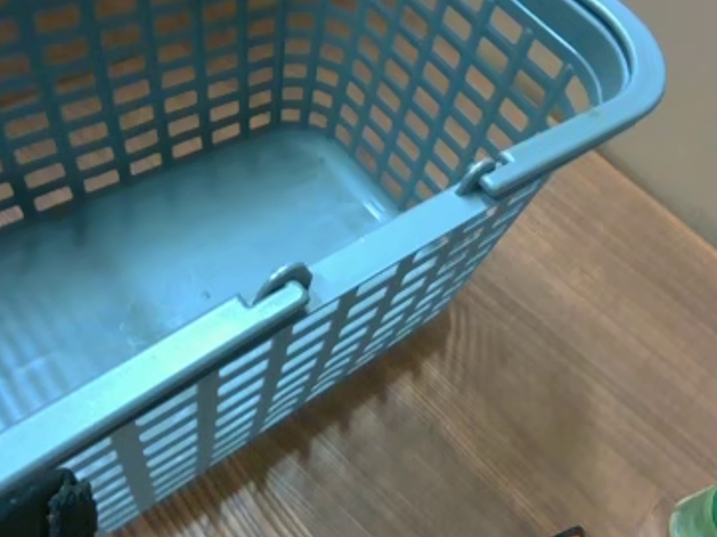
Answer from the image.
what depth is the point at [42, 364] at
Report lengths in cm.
45.0 centimetres
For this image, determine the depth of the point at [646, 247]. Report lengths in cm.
64.3 centimetres
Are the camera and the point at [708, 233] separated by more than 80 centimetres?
no
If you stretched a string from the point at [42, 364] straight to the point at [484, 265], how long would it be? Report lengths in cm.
36.5 centimetres
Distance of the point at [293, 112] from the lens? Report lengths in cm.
58.5 centimetres
